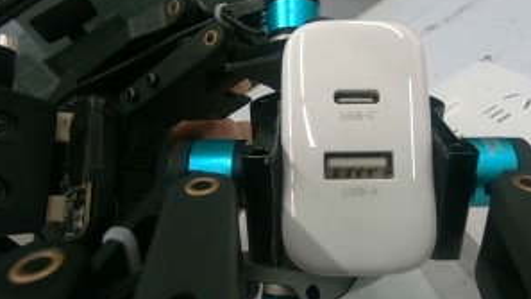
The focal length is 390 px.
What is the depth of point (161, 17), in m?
0.121
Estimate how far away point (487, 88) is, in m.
0.236
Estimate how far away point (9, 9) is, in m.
0.990
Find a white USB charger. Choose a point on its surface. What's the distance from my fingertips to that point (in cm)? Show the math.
Where the fingertips would meet: pixel (343, 167), depth: about 11.2 cm
White USB charger: pixel (354, 199), depth: about 8.1 cm
Ahead = object depth - fingertip depth = 8.1 - 11.2 = -3.1 cm
Right of the fingertips: about 0.0 cm
Down from the fingertips: about 0.5 cm
Distance = sqrt(ahead^2 + right^2 + down^2) = sqrt((-3.1)^2 + 0.0^2 + 0.5^2) = 3.1 cm
